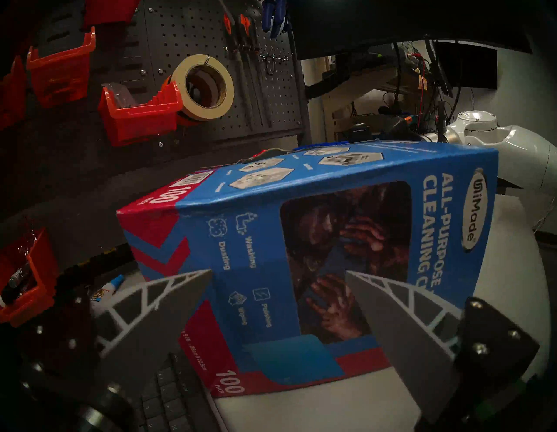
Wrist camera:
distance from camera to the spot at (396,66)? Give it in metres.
0.666 metres, roughly.
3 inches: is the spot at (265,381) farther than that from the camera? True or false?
True
